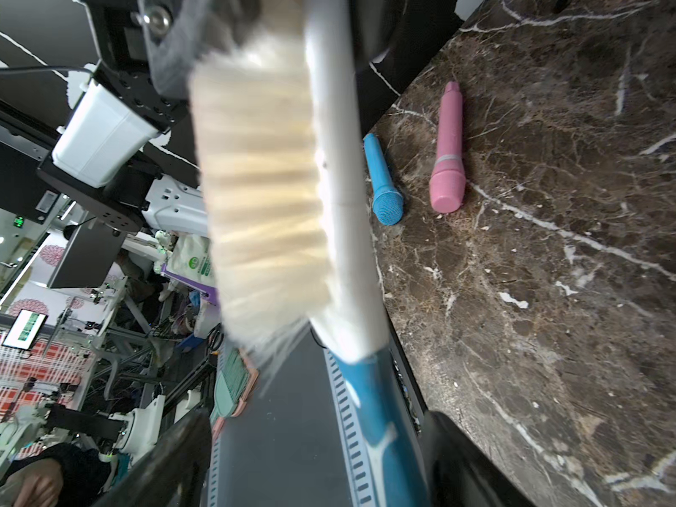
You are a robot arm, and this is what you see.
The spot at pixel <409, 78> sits 61.8 cm from the camera.
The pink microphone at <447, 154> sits 42.0 cm from the camera.
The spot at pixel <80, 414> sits 81.0 cm from the camera.
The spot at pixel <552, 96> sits 38.5 cm from the camera.
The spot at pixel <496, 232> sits 36.5 cm from the camera.
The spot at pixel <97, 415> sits 83.3 cm from the camera.
